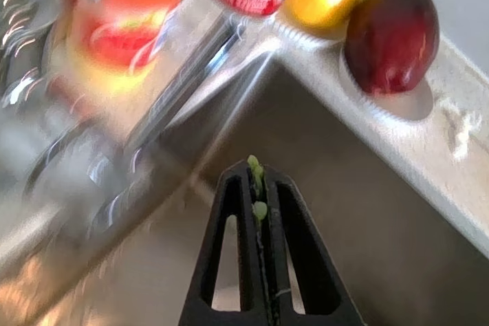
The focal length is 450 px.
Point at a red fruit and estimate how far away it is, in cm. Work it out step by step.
Pixel: (391, 42)
Edge pixels: (344, 46), (438, 37)
Size in pixels = √((438 − 344)² + (46 − 37)²) = 94 px
Real size ≈ 8.0 cm
Distance from the camera = focal length × real size ÷ size in pixels = 450 × 8.0 ÷ 94 = 38.3 cm
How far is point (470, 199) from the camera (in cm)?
42.9
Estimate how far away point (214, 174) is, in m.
0.572
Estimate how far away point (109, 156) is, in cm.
19.8
